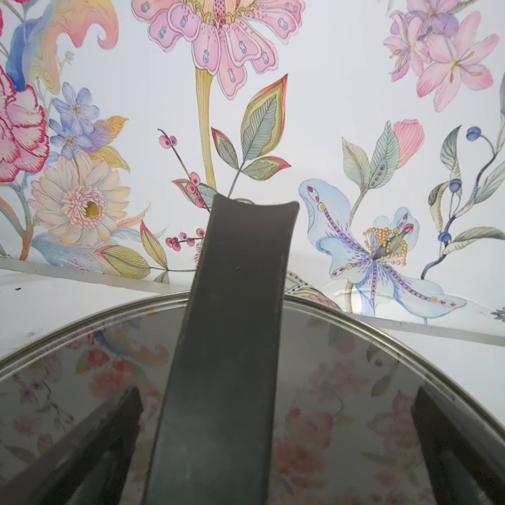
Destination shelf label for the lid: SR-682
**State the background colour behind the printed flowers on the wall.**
The background behind the flowers is white.

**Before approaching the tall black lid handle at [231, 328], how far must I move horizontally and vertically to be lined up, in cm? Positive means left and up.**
(+1.4, +2.8)

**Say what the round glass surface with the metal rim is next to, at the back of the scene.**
a wall with a floral pattern

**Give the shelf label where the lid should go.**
SR-682

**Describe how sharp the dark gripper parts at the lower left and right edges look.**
They look blurry and out of focus.

